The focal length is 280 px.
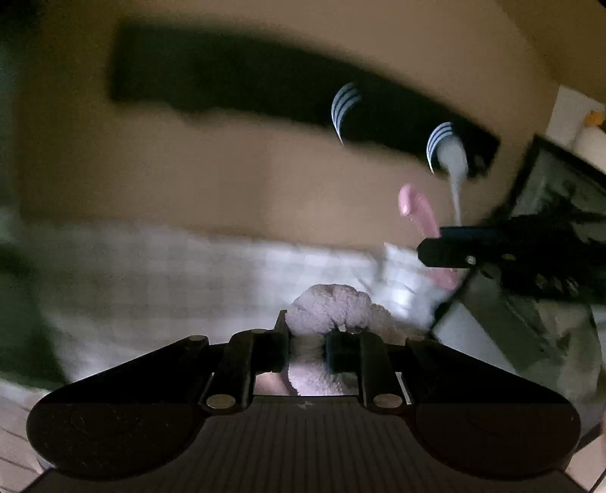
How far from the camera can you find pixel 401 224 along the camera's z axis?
411mm

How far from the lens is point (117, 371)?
62 mm

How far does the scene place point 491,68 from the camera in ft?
0.962

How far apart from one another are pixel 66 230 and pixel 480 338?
60.5cm

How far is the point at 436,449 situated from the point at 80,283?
37.8cm

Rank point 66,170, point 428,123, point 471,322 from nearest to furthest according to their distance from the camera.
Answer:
point 66,170 < point 428,123 < point 471,322

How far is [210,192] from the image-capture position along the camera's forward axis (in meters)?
0.296

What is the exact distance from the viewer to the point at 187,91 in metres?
0.227

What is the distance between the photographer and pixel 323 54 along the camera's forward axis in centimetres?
24.5

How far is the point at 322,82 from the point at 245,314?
298mm

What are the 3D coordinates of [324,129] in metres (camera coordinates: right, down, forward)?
(0.022, -0.133, 0.293)

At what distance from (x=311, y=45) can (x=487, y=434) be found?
318 millimetres

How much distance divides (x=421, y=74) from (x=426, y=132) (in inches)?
3.07

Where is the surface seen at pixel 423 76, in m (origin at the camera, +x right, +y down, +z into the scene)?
(0.149, -0.216, 0.283)

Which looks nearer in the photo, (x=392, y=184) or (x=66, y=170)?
(x=66, y=170)

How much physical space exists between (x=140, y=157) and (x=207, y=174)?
0.250 ft

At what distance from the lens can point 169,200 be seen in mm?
283

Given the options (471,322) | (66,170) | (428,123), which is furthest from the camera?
(471,322)

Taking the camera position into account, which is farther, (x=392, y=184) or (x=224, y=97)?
(x=392, y=184)

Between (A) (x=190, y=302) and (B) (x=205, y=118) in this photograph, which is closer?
(B) (x=205, y=118)

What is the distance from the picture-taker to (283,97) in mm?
260

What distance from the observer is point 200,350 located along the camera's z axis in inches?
3.23

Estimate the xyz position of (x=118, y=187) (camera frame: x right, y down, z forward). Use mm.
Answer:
(-198, -67, 254)
